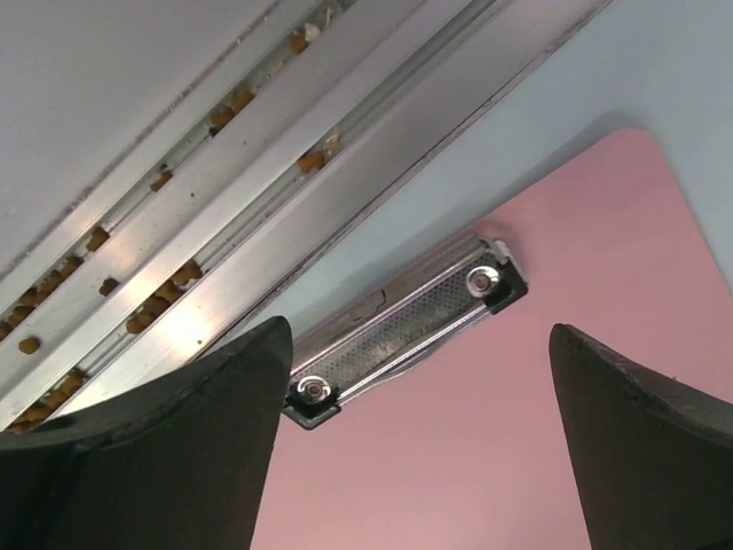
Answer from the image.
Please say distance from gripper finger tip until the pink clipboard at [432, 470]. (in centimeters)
Looks like 7.7 cm.
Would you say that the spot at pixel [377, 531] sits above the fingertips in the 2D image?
No.
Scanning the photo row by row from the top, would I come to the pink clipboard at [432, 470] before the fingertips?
No.
